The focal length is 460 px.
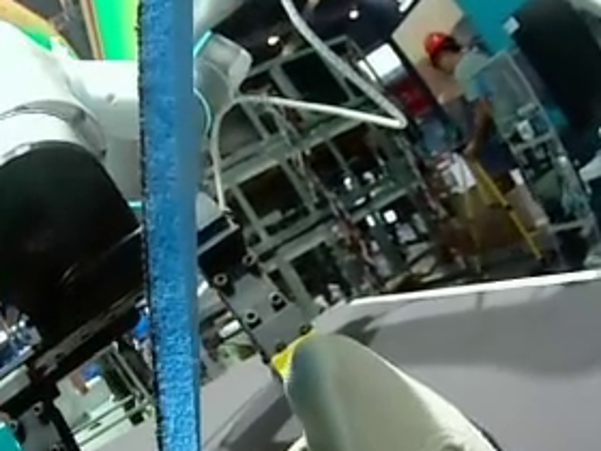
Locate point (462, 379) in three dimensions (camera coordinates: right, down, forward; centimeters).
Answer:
(12.8, 10.9, 32.0)

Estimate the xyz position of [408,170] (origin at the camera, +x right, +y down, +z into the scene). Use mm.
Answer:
(664, -352, 2732)

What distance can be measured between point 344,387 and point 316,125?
256.8cm

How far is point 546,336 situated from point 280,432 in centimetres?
26.0

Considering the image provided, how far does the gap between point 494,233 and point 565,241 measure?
90.1 centimetres

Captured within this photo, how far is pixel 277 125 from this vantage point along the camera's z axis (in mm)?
2517

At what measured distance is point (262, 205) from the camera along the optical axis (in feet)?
8.27

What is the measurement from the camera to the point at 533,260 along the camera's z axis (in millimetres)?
2431

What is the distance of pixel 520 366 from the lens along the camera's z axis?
0.948ft

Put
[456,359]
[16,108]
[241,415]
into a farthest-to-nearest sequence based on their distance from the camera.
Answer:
[241,415] → [456,359] → [16,108]

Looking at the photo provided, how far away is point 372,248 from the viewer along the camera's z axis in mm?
2659

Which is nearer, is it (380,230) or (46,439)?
(46,439)

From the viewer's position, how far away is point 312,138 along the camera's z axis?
253.2 cm

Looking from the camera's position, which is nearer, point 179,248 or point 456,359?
point 179,248

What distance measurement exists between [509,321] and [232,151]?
2.18 metres

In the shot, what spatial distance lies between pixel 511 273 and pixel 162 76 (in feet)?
9.15

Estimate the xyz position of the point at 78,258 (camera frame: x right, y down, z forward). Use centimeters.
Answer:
(-9.1, 1.1, 17.1)

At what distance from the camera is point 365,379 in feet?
0.35

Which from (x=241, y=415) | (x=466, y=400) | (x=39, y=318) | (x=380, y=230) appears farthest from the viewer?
(x=380, y=230)

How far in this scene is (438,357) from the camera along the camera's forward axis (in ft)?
1.27

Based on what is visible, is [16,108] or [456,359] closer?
[16,108]

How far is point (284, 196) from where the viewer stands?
255.9 cm

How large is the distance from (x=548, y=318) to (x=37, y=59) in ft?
1.39
